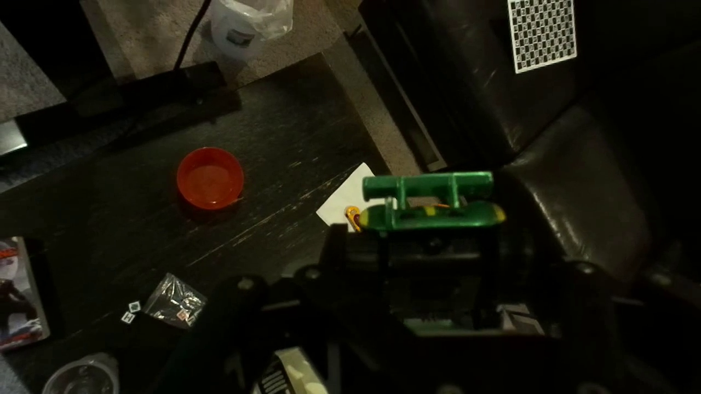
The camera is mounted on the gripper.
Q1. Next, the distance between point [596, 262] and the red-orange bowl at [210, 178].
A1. 112.2 cm

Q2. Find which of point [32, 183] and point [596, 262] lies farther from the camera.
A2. Point [596, 262]

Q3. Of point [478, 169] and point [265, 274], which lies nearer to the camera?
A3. Point [265, 274]

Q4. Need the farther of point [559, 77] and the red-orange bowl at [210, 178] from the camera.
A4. Point [559, 77]

